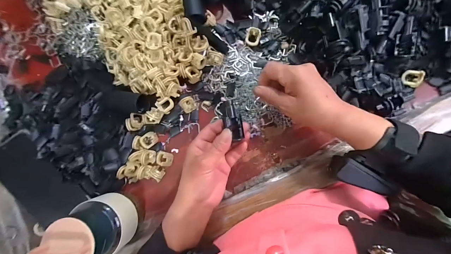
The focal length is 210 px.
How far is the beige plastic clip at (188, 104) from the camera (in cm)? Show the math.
Endpoints: (184, 97), (192, 111)
True span ~ 2.6 cm
Apparent span = sqrt((192 - 184)**2 + (111 - 97)**2) = 16 px
Distance from the camera = focal length * true span / apparent span = 210 * 2.6 / 16 = 34.1 cm
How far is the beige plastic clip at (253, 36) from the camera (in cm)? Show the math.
Endpoints: (252, 26), (252, 46)
True span ~ 3.1 cm
Apparent span = 46 - 26 = 20 px
Distance from the camera = focal length * true span / apparent span = 210 * 3.1 / 20 = 32.5 cm
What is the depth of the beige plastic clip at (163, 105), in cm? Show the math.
Endpoints: (157, 99), (172, 109)
True span ~ 2.8 cm
Apparent span = sqrt((172 - 157)**2 + (109 - 99)**2) = 18 px
Distance from the camera = focal length * true span / apparent span = 210 * 2.8 / 18 = 32.7 cm
